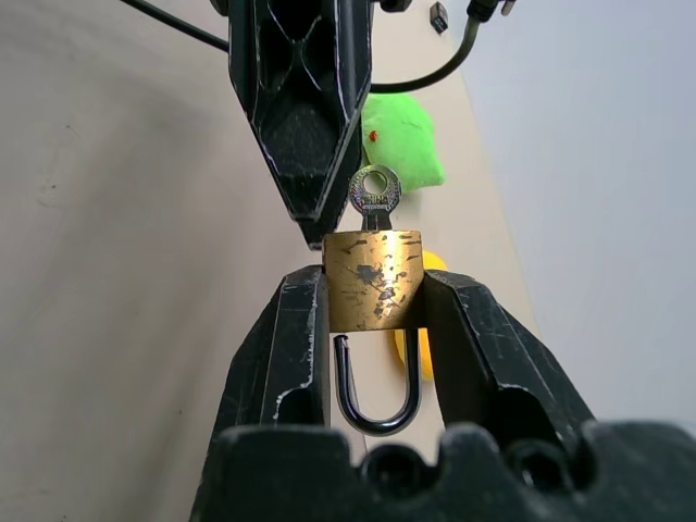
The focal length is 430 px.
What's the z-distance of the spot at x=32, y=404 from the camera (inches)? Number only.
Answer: 5.7
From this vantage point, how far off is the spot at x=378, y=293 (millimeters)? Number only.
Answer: 104
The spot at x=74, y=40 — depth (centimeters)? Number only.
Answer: 19.1
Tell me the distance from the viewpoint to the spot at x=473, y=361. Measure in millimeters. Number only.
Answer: 69
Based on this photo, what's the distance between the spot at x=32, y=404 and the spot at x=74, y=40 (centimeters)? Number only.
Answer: 15.5
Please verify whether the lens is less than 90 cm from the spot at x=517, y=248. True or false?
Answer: True.
